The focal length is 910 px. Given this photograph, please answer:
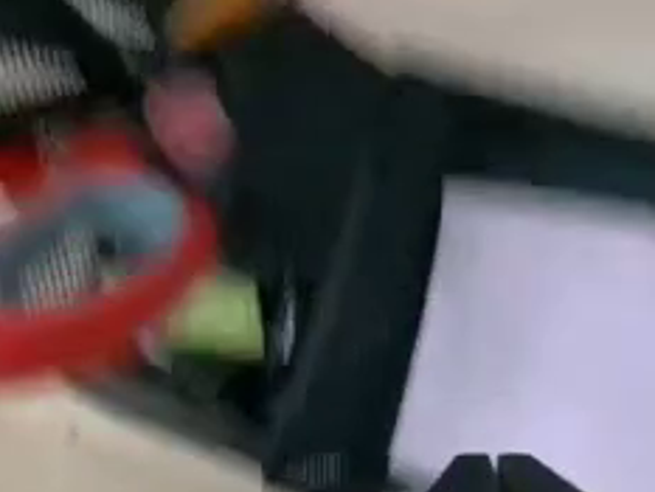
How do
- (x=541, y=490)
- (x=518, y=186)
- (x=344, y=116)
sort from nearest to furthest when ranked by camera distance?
(x=541, y=490) → (x=344, y=116) → (x=518, y=186)

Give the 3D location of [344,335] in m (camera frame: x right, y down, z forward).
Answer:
(0.005, 0.022, 0.221)

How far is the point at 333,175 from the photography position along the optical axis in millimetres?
213

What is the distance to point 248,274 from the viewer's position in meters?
0.23

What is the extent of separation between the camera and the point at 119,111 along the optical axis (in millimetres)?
198

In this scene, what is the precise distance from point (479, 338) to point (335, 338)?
0.136 feet

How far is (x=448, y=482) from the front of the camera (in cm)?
9.4

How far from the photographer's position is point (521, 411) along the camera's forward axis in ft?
0.76

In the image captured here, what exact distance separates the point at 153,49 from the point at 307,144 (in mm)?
39

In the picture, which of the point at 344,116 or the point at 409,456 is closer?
the point at 344,116

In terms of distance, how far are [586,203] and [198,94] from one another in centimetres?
9.8

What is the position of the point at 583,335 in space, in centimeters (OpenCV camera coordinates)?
(6.5, 2.3, 22.5)

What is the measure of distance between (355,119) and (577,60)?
0.06m

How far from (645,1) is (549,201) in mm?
55

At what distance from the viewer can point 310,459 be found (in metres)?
0.22

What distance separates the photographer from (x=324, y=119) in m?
0.21

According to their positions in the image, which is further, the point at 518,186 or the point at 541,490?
the point at 518,186

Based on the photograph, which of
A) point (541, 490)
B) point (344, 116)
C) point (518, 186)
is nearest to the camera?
point (541, 490)

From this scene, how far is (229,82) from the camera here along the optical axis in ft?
0.67

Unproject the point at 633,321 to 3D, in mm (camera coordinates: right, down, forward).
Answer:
(76, 19, 220)

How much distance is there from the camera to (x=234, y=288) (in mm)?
244

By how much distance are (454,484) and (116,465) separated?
222mm
